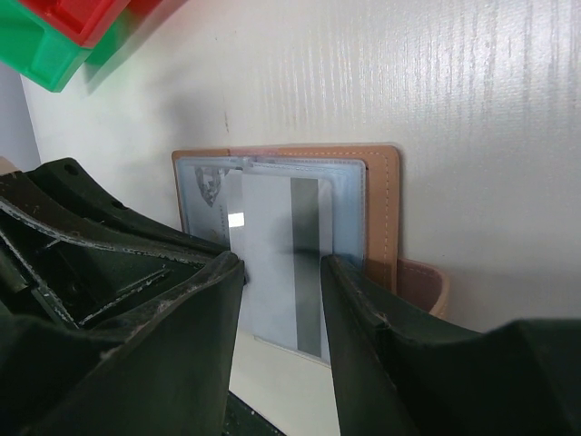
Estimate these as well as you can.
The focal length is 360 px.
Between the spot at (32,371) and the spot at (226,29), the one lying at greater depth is the spot at (226,29).
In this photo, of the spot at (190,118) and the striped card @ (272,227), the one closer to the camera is the striped card @ (272,227).
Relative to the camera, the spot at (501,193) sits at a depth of 103 mm.
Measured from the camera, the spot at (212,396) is 96 mm away.
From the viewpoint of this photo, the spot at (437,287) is 120 mm away.
